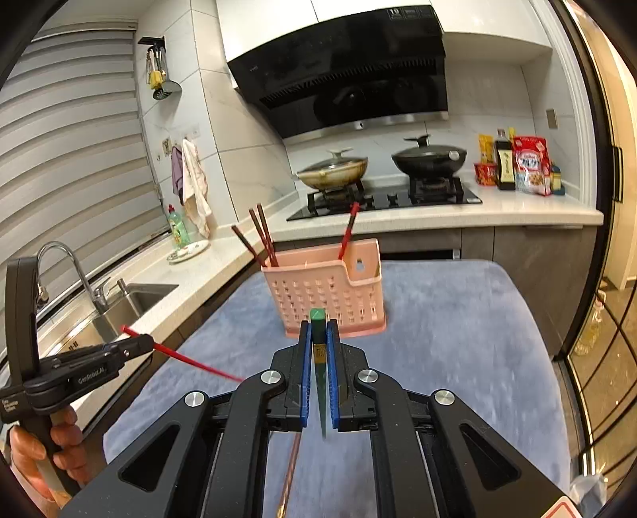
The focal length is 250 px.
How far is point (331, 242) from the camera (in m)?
0.87
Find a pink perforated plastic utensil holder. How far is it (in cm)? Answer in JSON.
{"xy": [308, 279], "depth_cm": 37.8}
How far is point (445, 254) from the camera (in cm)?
75.1
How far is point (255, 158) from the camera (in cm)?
106.3
